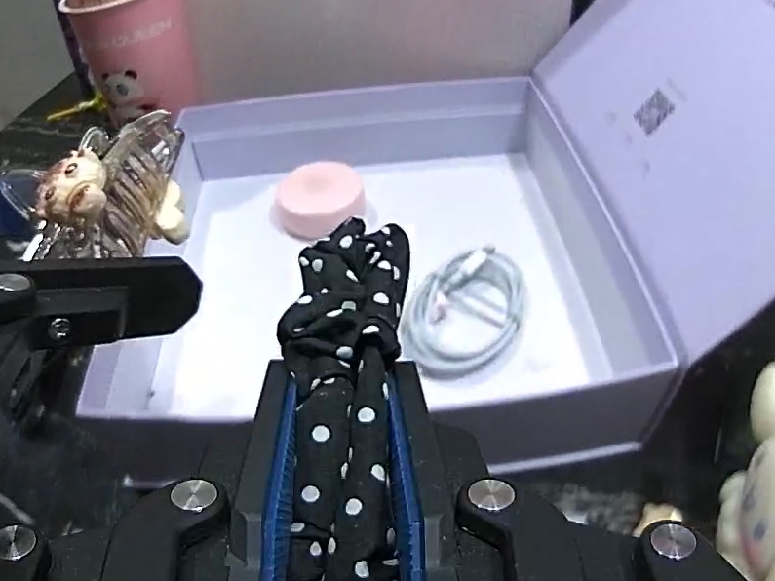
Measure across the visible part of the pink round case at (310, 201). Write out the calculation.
Real size ≈ 5.5 cm
Opposite edges: (273, 220), (360, 177)
Size in the image = sqrt((360 - 273)^2 + (220 - 177)^2) = 97 px
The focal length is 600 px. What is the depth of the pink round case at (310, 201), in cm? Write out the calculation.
Distance from the camera = focal length * real size / size in the image = 600 * 5.5 / 97 = 34.0 cm
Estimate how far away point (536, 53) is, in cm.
34.7
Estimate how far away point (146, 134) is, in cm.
15.5
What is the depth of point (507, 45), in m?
0.348
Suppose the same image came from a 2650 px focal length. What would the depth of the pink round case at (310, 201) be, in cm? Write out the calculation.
Distance from the camera = focal length * real size / size in the image = 2650 * 5.5 / 97 = 150.3 cm
